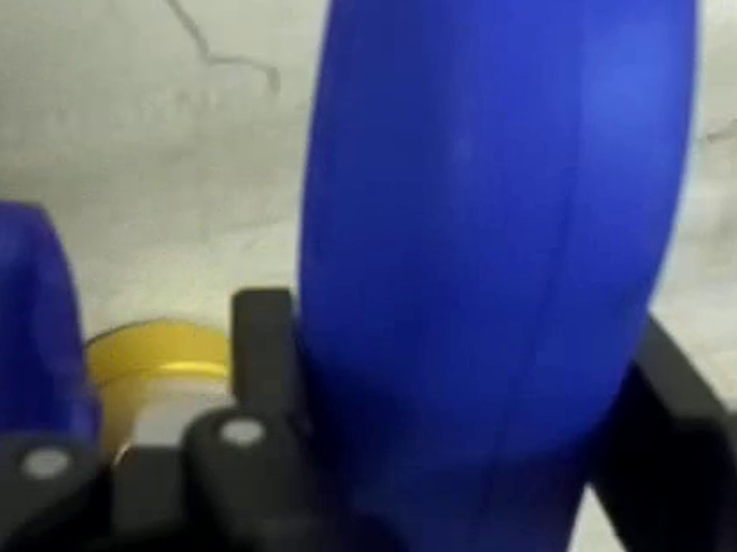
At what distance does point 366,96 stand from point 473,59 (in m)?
0.013

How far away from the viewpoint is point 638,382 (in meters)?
0.151

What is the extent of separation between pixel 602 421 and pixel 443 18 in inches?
1.98

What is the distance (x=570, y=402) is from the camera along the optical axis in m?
0.139

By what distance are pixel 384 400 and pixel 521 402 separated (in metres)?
0.014

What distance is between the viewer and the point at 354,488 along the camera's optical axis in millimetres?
144

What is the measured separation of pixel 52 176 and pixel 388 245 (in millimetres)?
215

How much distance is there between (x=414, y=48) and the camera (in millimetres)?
122

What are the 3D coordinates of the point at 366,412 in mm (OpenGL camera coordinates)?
(0, -14, -139)

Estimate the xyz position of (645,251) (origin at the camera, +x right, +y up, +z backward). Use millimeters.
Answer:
(27, 3, -132)

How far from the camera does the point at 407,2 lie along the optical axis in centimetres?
12.1

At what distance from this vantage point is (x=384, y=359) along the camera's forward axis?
0.443ft

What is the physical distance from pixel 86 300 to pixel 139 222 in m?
0.029

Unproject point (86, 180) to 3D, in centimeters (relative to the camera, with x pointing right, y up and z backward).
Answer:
(-7.3, 2.5, -33.1)

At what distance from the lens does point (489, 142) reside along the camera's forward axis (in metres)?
0.122

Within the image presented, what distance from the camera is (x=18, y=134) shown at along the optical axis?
0.317 meters

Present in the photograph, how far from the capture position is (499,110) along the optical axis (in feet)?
0.395
